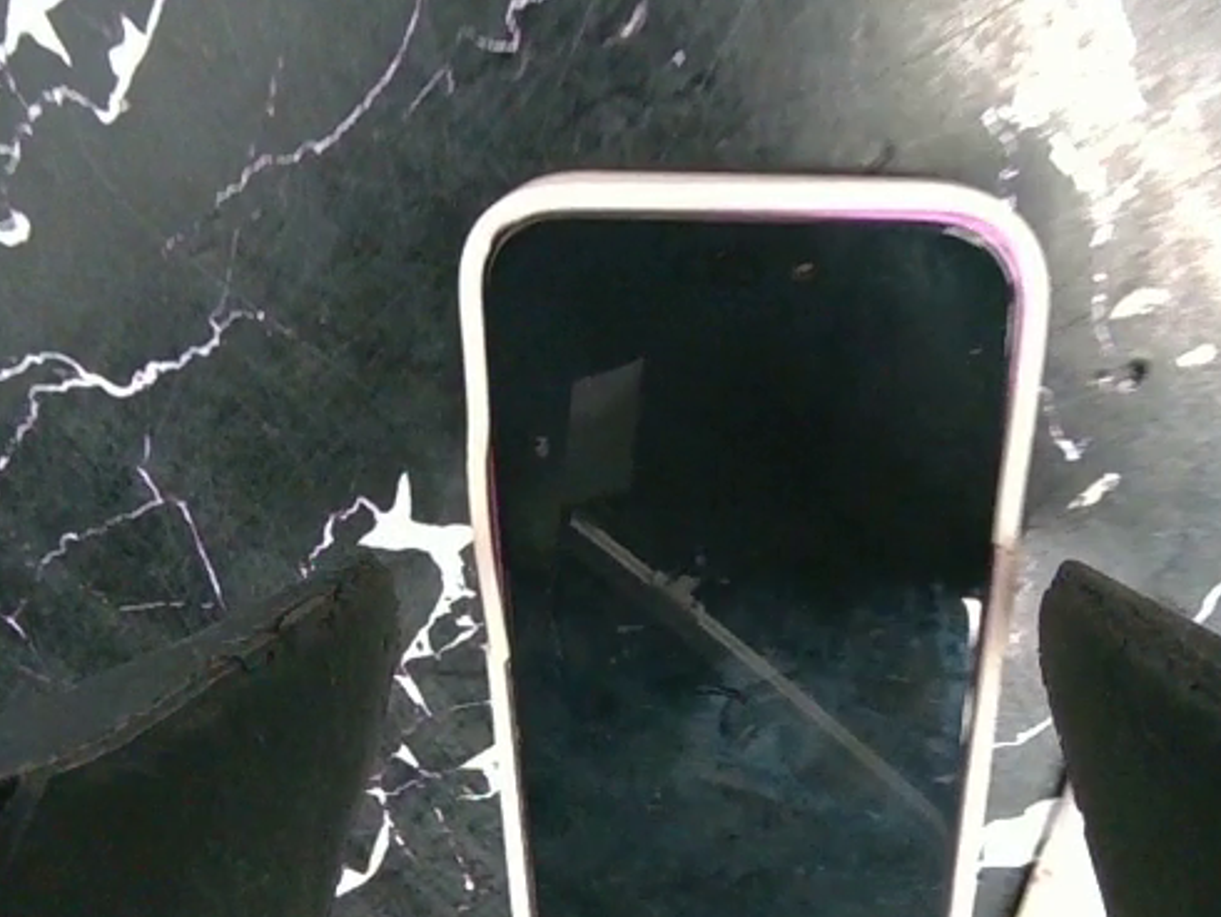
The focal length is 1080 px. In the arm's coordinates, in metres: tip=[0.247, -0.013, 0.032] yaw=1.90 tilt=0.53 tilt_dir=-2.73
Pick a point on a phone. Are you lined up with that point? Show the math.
Phone: pixel (753, 340)
Where the gripper would land: (716, 563)
Offset right in the image ~ 0.005 m
Offset up in the image ~ 0.033 m
Image right, in the arm's axes = (cos(yaw), sin(yaw)) = (cos(1.90), sin(1.90)) = (-0.323, 0.946)
Image up, in the arm's axes = (-sin(yaw), cos(yaw)) = (-0.946, -0.323)
Move = offset right * image right + offset up * image up = 0.005 * (-0.323, 0.946) + 0.033 * (-0.946, -0.323) = (-0.033, -0.006) m
Goal = tip + move = (0.247, -0.013) + (-0.033, -0.006) = (0.214, -0.019) m
Length of the move = sqrt((-0.033)**2 + (-0.006)**2) = 0.034 m
Lined up (within 0.02 m)? 0.034 >= 0.02, so no
